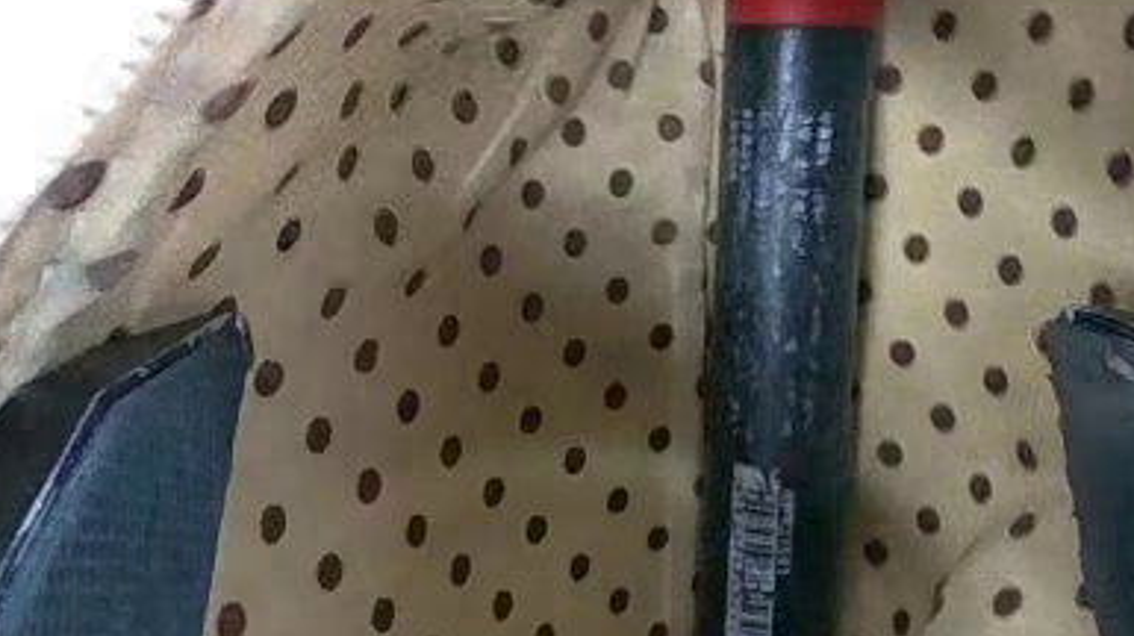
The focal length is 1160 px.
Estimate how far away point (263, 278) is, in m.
0.112
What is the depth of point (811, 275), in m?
0.129
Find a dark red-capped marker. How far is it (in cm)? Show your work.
Position in the image: (784, 260)
Endpoints: (718, 238), (862, 246)
Size in pixels = √((862 − 718)² + (246 − 238)²) = 144 px
Actual size ≈ 1.6 cm
Depth = focal length × actual size ÷ size in pixels = 1160 × 1.6 ÷ 144 = 12.9 cm
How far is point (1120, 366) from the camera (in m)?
0.090
